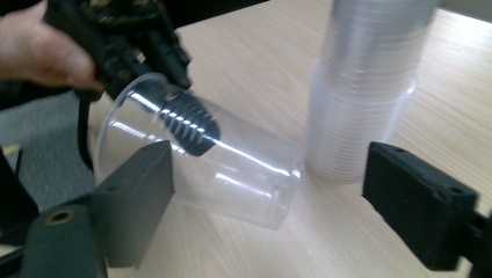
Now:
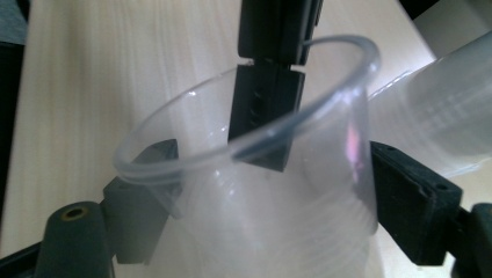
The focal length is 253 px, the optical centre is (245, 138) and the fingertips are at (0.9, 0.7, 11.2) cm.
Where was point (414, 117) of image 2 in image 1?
[332, 90]
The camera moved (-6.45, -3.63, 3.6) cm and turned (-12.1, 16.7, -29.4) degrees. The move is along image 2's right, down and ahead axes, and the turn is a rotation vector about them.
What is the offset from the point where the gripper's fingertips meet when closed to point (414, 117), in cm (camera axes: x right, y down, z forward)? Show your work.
Same point in image 1: (332, 90)
Lens distortion: small
With the camera's turn undone = (332, 90) rotated by (12.1, -16.7, 29.4) degrees = (285, 70)
Disparity in x = 285 − 414 = -129 px
Pixels from centre = 285 − 245 = 40 px
Depth = (focal length × move right − pixels from centre × move ahead) ÷ disparity = (253 × (-6.45) − 40 × 3.6) ÷ (-129) = (-1631.85 − 144) ÷ (-129) = -1775.85 ÷ (-129) = 13.8 cm
Right of the camera ≈ 9.4 cm
Down from the camera ≈ -1.2 cm
Offset = (right, down, depth) − fingertips = (9.4, -1.2, 13.8) − (0.9, 0.7, 11.2) = (8.5, -1.9, 2.6) cm
Would the fingertips close on that exact spot? no
